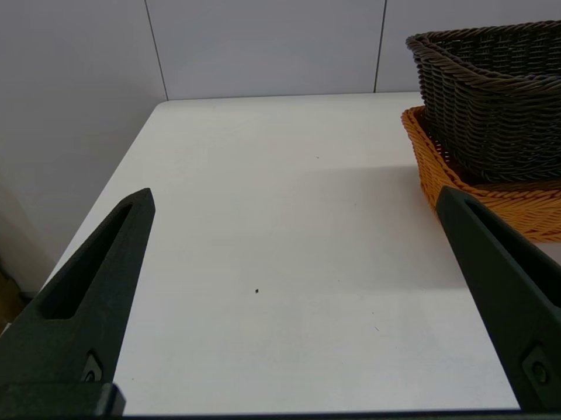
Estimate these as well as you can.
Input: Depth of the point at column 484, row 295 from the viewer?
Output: 9.7 centimetres.
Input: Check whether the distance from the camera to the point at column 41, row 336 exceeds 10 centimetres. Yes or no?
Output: No.
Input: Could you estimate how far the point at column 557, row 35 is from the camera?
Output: 44.7 centimetres.
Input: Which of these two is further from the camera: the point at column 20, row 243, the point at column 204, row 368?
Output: The point at column 20, row 243.
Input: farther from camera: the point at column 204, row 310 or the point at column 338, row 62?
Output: The point at column 338, row 62.
